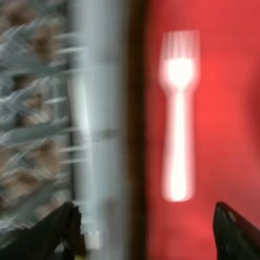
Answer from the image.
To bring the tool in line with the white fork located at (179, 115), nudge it right.
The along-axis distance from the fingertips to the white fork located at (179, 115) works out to 0.130 metres.
